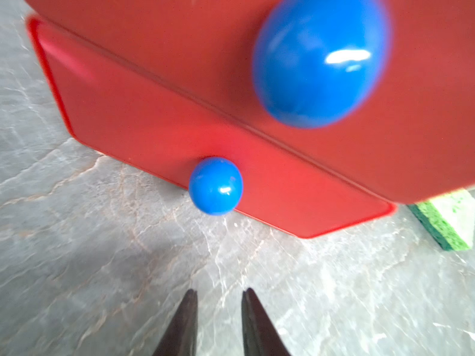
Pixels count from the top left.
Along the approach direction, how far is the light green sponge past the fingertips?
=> 5.3 inches
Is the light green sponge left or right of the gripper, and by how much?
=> Right: 10.6 inches
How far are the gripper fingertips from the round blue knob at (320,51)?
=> 3.7 inches
